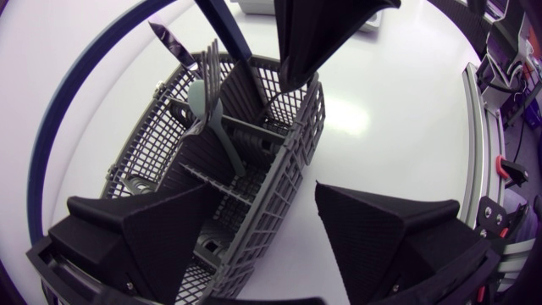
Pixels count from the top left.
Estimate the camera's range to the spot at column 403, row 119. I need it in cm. 22.2 cm.
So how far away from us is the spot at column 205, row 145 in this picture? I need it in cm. 16.2 cm.
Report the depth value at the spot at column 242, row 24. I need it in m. 0.410 m.
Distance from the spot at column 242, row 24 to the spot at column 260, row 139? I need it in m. 0.380 m.
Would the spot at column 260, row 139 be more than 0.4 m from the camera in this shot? No.
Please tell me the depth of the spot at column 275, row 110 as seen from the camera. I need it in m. 0.223 m.
